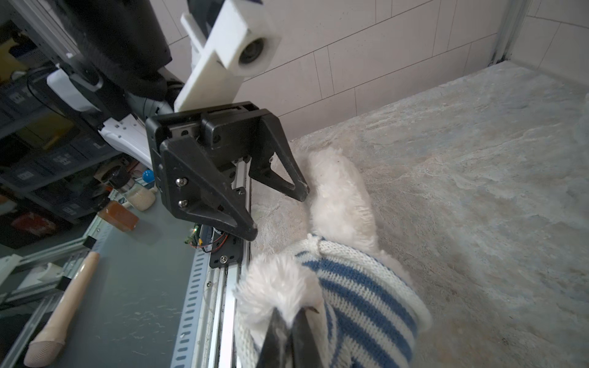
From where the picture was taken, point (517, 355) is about 0.23 m away.
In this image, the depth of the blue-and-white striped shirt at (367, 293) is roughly 0.13 m.
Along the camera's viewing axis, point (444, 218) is 0.34 m out.
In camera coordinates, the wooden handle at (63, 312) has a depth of 0.45 m.
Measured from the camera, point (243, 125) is 0.18 m away.
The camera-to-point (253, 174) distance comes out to 0.23 m.
